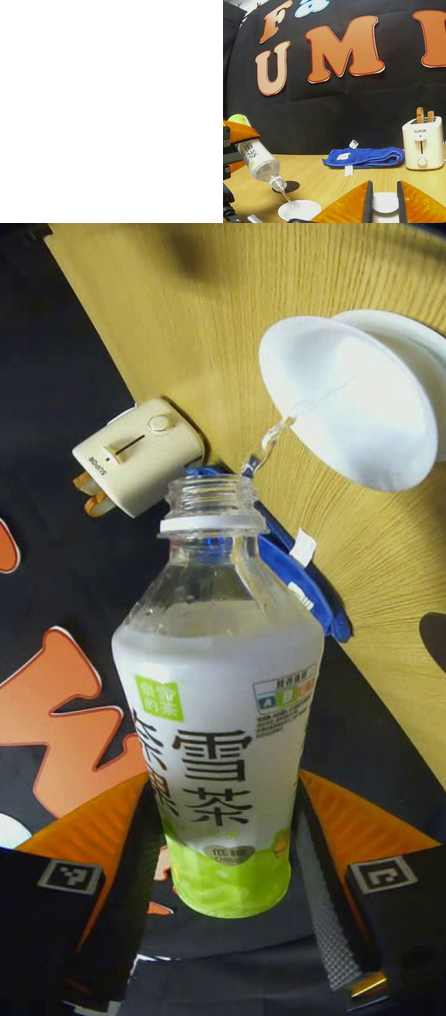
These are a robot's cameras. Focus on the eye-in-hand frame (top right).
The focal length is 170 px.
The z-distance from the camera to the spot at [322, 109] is 0.750 metres.
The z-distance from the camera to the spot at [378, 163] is 0.499 metres.
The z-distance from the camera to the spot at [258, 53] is 0.951 metres.
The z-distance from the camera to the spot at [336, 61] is 0.699 metres.
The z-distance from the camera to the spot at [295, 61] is 0.789 metres.
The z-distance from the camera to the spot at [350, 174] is 0.495 metres.
